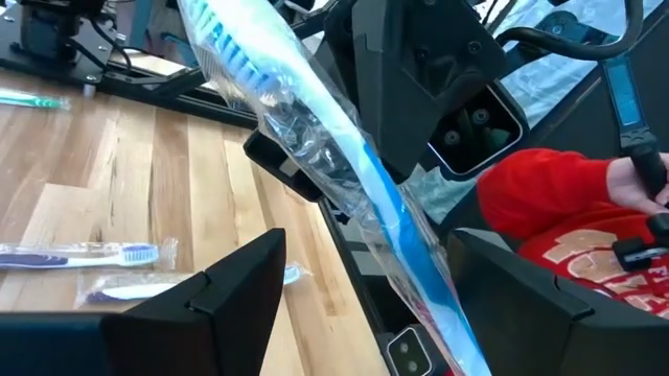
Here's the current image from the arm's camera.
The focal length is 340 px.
In its own frame, the gripper should go toward the plastic-wrapped toothbrush located at (245, 42) by 3.3 cm left and 6.2 cm up.
From the lens, the plastic-wrapped toothbrush located at (245, 42) is about 8.4 cm away.
